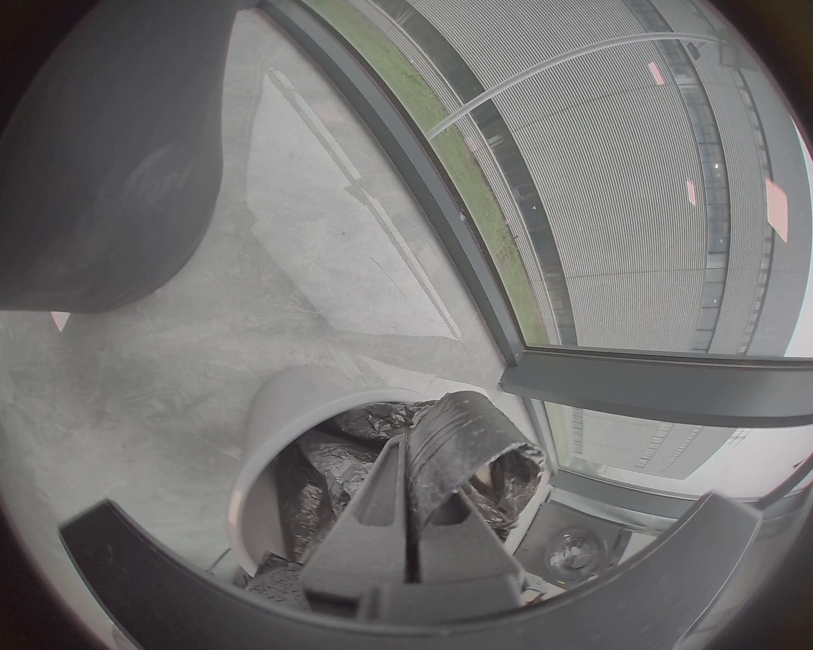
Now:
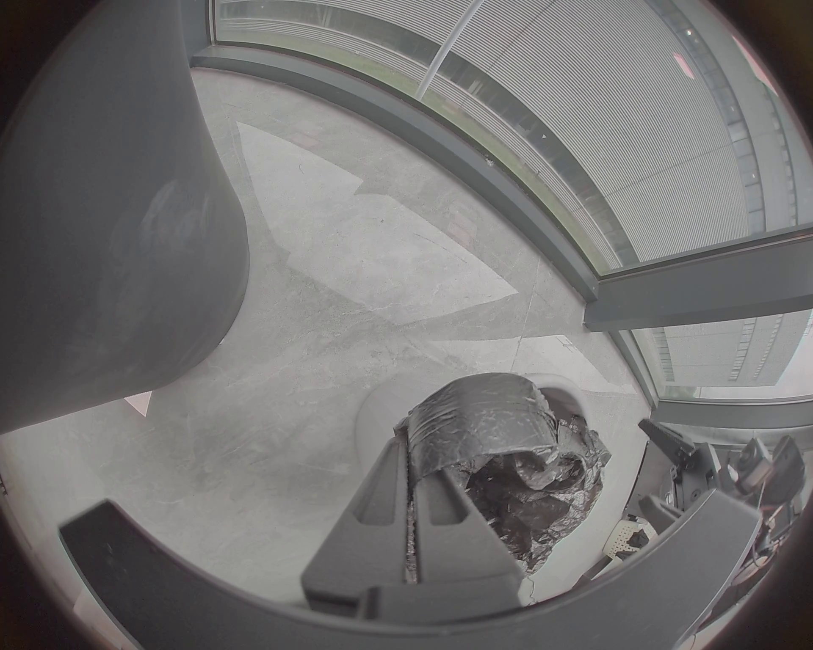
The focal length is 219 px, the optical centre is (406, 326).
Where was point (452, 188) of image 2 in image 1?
[419, 227]
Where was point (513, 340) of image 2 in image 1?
[426, 378]
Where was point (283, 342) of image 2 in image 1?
[212, 313]
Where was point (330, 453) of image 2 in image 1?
[223, 431]
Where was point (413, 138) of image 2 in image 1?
[405, 168]
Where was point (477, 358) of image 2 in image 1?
[386, 384]
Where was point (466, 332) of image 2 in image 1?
[383, 358]
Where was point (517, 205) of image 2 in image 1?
[472, 262]
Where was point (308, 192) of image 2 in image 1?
[289, 181]
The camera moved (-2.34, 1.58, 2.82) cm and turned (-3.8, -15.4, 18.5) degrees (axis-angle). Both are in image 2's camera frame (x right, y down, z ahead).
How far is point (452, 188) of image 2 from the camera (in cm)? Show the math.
Same point in image 1: (419, 227)
Lens distortion: too large to triangulate
Depth by eye: about 39.0 cm
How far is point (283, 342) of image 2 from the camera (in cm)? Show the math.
Same point in image 1: (212, 313)
Lens distortion: too large to triangulate
Depth by eye: about 28.1 cm
